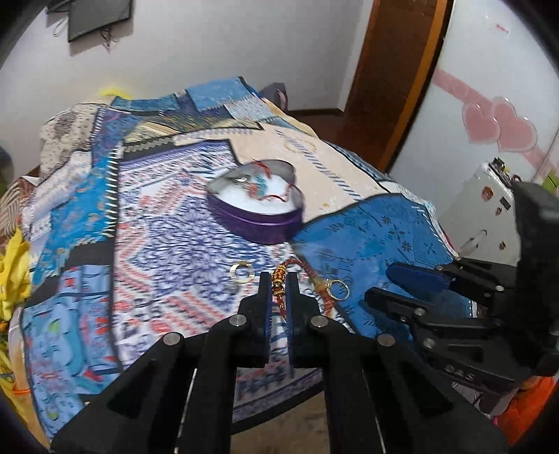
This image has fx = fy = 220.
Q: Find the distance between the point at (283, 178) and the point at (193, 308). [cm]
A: 16.3 centimetres
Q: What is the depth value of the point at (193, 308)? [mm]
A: 139 millimetres
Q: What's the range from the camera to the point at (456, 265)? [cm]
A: 14.2 centimetres
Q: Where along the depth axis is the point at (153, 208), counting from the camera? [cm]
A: 21.0 centimetres
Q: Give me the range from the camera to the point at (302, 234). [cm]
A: 20.8 centimetres
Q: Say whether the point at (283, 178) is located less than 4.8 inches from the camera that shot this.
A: no
